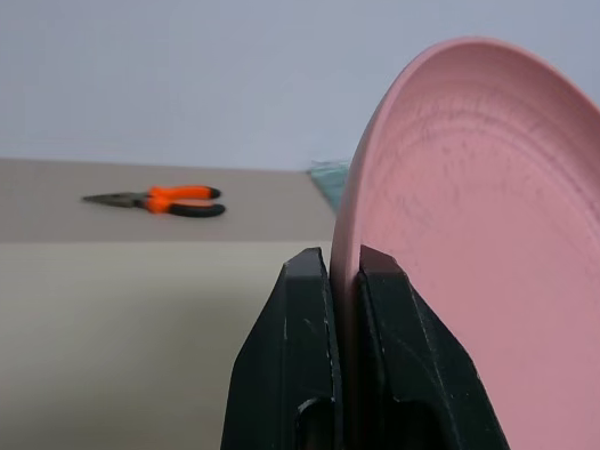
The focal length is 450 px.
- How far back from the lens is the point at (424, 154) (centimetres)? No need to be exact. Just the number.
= 16
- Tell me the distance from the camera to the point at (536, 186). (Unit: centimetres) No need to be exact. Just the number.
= 18
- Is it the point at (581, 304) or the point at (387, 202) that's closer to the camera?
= point at (387, 202)
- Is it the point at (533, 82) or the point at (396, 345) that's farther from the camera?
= point at (533, 82)
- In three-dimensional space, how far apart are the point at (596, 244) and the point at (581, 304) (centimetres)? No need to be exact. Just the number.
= 3
